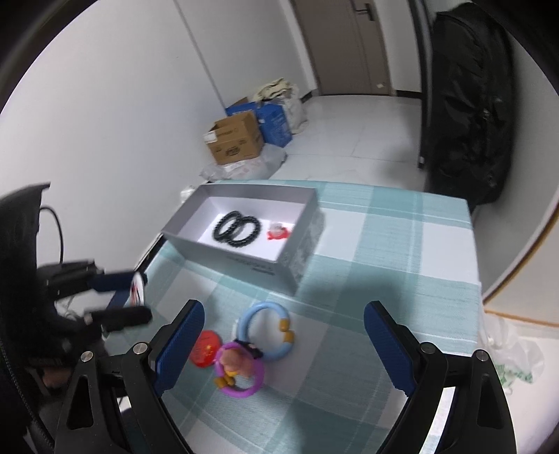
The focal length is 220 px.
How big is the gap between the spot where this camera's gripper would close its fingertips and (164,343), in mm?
78

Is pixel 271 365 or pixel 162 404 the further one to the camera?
pixel 271 365

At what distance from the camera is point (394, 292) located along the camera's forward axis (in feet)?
0.593

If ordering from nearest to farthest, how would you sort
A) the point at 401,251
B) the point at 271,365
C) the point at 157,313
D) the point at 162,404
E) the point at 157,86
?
the point at 162,404
the point at 271,365
the point at 401,251
the point at 157,313
the point at 157,86

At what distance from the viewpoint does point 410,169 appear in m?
0.885

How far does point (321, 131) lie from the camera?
1368 millimetres

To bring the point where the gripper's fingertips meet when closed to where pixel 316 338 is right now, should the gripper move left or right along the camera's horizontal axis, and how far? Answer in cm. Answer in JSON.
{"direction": "right", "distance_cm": 2.7}

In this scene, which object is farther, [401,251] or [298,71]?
[298,71]

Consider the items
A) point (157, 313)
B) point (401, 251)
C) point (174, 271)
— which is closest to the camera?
point (401, 251)

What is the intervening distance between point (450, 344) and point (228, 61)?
165.0cm

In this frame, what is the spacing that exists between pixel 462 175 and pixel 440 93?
0.518ft

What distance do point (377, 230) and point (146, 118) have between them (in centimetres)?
108.7

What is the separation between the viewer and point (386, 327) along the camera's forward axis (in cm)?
8.1

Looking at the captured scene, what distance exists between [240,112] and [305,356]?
1320 millimetres

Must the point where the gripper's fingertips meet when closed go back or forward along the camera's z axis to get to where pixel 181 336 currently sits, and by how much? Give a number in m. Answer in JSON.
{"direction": "back", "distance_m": 0.051}

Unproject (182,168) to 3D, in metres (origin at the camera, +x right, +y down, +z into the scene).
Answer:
(-0.547, -0.396, 1.011)

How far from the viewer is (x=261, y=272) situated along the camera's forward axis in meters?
0.192

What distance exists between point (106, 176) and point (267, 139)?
0.915m

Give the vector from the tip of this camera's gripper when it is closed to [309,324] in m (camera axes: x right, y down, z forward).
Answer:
(0.022, 0.039, 0.058)

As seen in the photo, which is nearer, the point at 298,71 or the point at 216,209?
the point at 216,209

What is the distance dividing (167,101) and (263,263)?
112.3cm

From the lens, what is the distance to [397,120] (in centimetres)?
125.2

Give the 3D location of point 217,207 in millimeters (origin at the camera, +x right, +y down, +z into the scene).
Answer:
(-106, -55, 324)

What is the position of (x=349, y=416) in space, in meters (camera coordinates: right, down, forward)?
(0.051, 0.138, 0.122)

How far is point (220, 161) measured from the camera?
1.111 m

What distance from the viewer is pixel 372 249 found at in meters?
0.218

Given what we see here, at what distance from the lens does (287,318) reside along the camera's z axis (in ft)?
0.625
